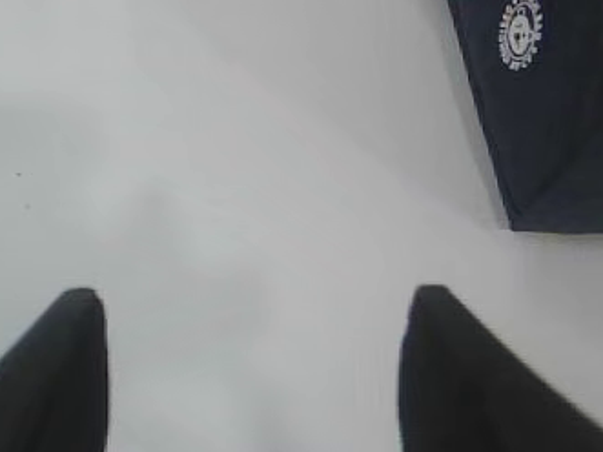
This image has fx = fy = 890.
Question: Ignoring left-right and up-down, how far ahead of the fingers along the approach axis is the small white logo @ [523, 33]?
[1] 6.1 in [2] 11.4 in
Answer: 2

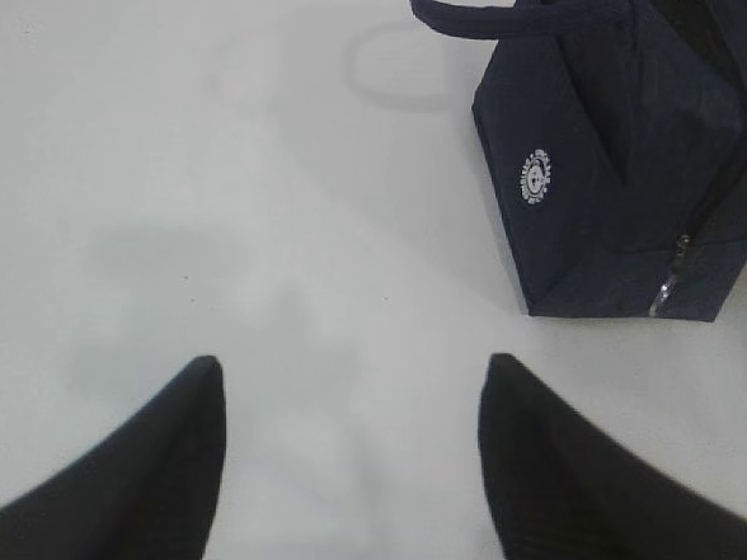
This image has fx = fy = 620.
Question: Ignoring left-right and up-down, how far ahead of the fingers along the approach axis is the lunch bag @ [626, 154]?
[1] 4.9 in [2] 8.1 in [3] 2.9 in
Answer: 2

